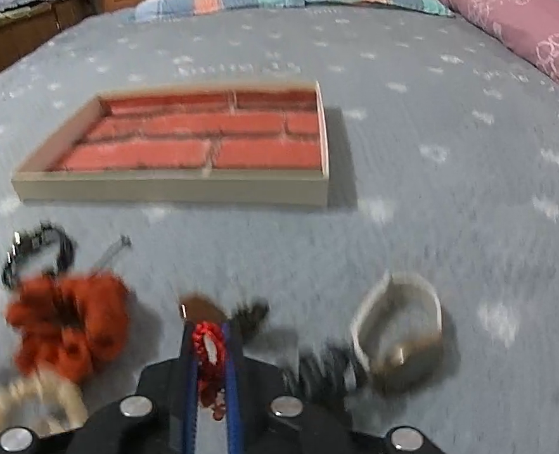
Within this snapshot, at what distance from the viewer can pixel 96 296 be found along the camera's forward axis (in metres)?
0.223

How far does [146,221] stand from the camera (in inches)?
13.22

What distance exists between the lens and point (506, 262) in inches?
11.29

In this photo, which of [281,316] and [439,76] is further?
[439,76]

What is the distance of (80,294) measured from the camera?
0.725ft

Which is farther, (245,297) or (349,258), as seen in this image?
(349,258)

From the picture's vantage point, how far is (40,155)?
0.400m

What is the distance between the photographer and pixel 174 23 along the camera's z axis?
1.207 meters

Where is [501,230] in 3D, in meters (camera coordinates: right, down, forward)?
(0.206, 0.002, 0.317)

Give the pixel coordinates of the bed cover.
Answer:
(493,258)

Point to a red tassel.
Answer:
(208, 353)

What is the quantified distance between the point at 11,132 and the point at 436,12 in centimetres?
147.3

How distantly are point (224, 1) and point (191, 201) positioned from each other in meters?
1.305

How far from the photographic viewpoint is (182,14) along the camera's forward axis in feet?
4.314

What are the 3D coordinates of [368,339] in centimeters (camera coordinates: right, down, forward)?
(6.0, 7.2, 24.4)

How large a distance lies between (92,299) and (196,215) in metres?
0.140

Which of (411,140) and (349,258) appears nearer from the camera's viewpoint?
(349,258)

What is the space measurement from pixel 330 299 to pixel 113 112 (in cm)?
45.2

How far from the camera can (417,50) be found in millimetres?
801
